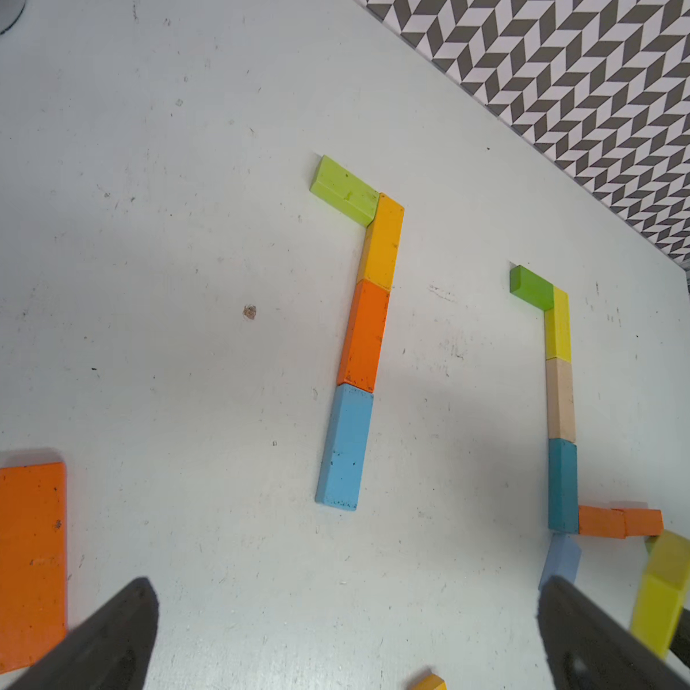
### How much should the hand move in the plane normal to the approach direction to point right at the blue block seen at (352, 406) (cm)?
The gripper should go 2 centimeters right and 8 centimeters down.

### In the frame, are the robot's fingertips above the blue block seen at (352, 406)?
No.

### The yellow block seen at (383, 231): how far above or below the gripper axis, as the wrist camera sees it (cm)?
Jog 3 centimeters up.

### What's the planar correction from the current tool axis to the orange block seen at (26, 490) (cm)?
You'd move 16 centimeters left and 6 centimeters down.

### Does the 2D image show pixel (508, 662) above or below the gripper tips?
Pixel (508, 662) appears below the gripper tips in the 2D image.

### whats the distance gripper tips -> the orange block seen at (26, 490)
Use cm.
Looks like 19 centimeters.

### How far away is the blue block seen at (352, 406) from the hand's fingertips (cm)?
Looks like 21 centimeters.

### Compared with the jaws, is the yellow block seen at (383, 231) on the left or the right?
Right!

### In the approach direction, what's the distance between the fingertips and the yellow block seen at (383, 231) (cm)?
About 31 centimeters.

